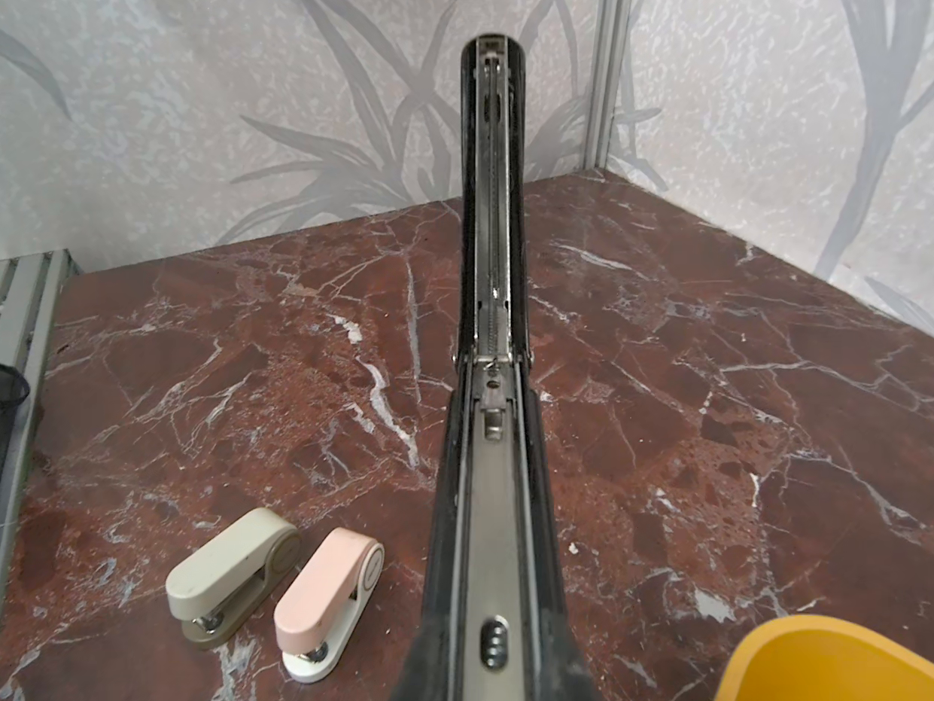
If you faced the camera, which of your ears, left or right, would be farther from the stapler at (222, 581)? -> left
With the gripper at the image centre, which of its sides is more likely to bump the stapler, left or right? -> left
